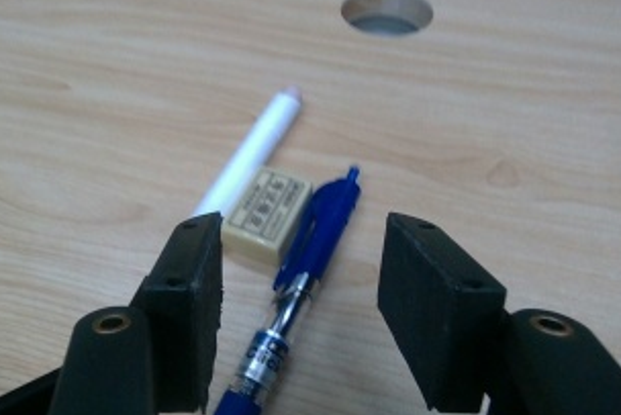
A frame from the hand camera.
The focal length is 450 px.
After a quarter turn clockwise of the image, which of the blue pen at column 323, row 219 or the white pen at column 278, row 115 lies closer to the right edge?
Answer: the white pen
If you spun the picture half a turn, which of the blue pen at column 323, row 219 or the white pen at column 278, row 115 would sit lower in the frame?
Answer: the white pen
